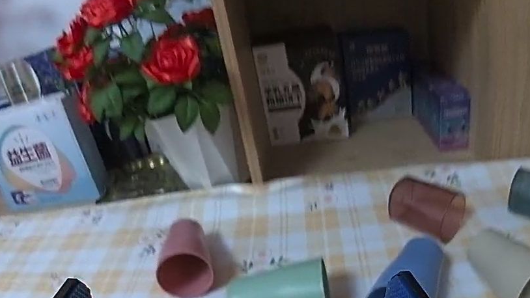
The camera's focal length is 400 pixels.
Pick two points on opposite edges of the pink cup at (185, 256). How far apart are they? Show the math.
Real size ≈ 10.5 cm
Opposite edges: (185, 219), (185, 297)
Size in pixels = 297 - 219 = 78 px
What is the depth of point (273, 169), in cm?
78.3
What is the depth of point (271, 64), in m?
0.769
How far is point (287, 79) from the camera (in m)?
0.782
